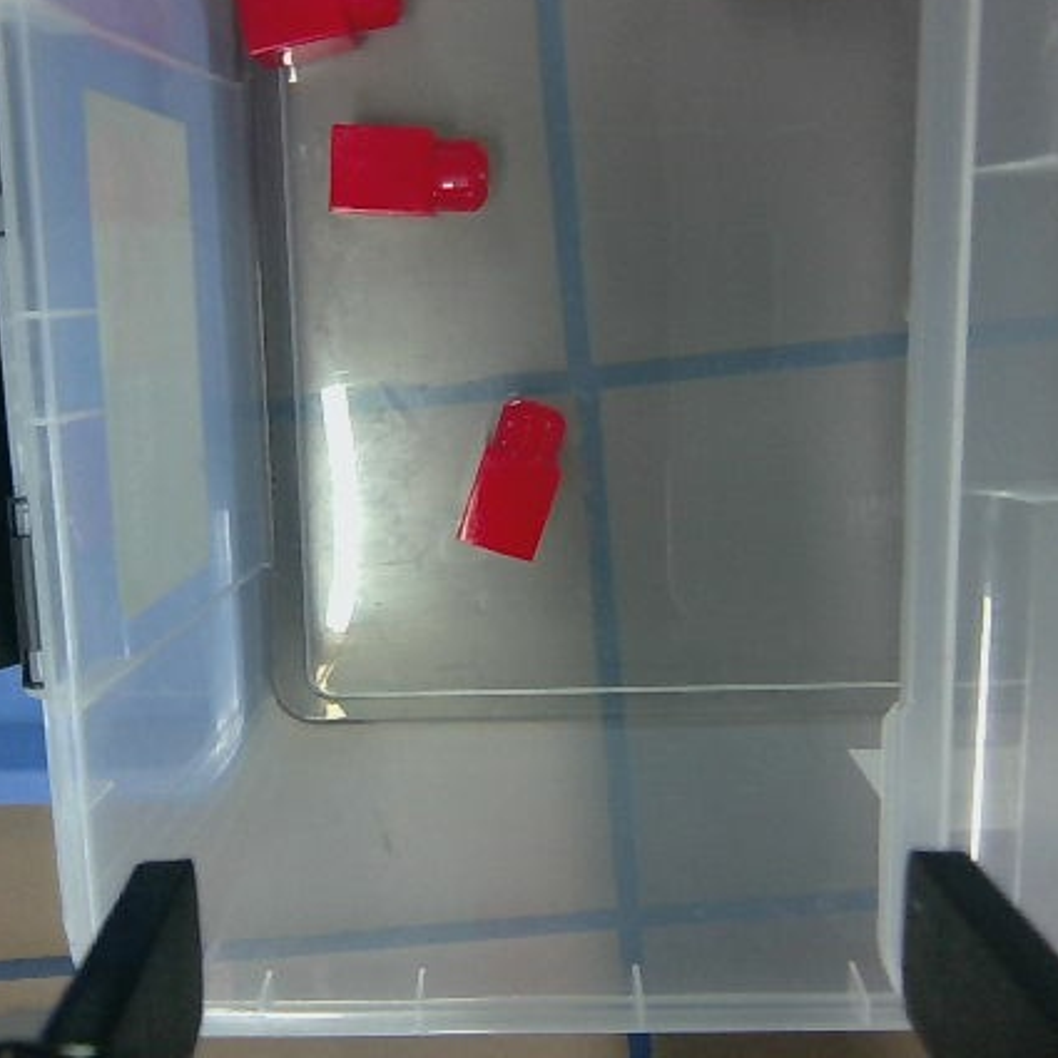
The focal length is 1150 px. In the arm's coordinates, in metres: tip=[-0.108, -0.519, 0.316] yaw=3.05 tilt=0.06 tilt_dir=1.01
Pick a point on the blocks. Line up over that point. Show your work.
Blocks: at (516, 479)
Going straight down, the gripper lands at: (506, 498)
Error right in the image ≈ 0.003 m
Error up in the image ≈ 0.007 m
Image right, in the arm's axes = (cos(yaw), sin(yaw)) = (cos(3.05), sin(3.05)) = (-0.996, 0.091)
Image up, in the arm's axes = (-sin(yaw), cos(yaw)) = (-0.091, -0.996)
Move = error right · image right + error up · image up = 0.003 · (-0.996, 0.091) + 0.007 · (-0.091, -0.996) = (-0.004, -0.007) m
Goal = tip + move = (-0.108, -0.519) + (-0.004, -0.007) = (-0.112, -0.526) m
Distance to move = √((-0.004)² + (-0.007)²) = 0.008 m
Lined up to begin with (within 0.02 m)? 0.008 < 0.02, so yes
